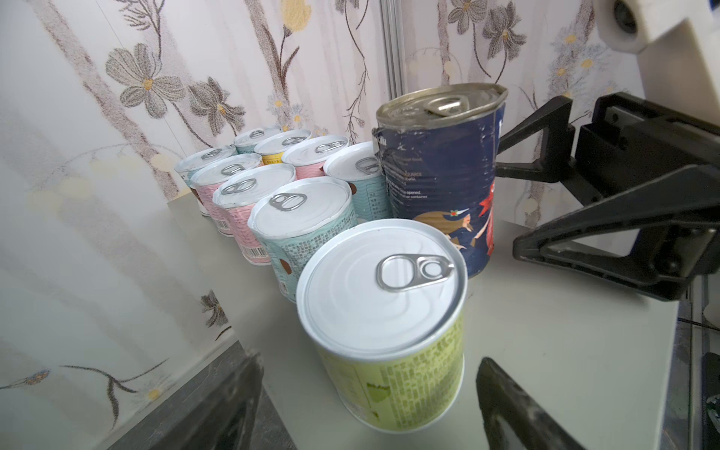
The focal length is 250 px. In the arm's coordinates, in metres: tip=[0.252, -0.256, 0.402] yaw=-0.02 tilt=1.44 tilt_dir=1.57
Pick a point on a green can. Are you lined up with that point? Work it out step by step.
Green can: pixel (383, 323)
Where the gripper would land if lowered straight down: (366, 367)
Error right in the image ≈ 0.009 m
Error up in the image ≈ 0.007 m
Image right, in the arm's axes = (cos(yaw), sin(yaw)) = (cos(-0.02), sin(-0.02)) = (1.000, -0.020)
Image up, in the arm's axes = (-sin(yaw), cos(yaw)) = (0.020, 1.000)
Move = error right × image right + error up × image up = 0.009 × (1.000, -0.020) + 0.007 × (0.020, 1.000) = (0.009, 0.007) m
Target = tip + move = (0.252, -0.256) + (0.009, 0.007) = (0.261, -0.249) m
Length of the move = √(0.009² + 0.007²) = 0.011 m
Lined up (within 0.02 m)? 0.011 < 0.02, so yes
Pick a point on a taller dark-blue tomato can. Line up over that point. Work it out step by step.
Taller dark-blue tomato can: pixel (440, 186)
Where the gripper would land if lowered straight down: (366, 367)
Error right in the image ≈ 0.046 m
Error up in the image ≈ 0.073 m
Image right, in the arm's axes = (cos(yaw), sin(yaw)) = (cos(-0.02), sin(-0.02)) = (1.000, -0.020)
Image up, in the arm's axes = (-sin(yaw), cos(yaw)) = (0.020, 1.000)
Move = error right × image right + error up × image up = 0.046 × (1.000, -0.020) + 0.073 × (0.020, 1.000) = (0.047, 0.072) m
Target = tip + move = (0.252, -0.256) + (0.047, 0.072) = (0.299, -0.184) m
Length of the move = √(0.047² + 0.072²) = 0.086 m
Lined up already (within 0.02 m)? 0.086 ≥ 0.02, so no
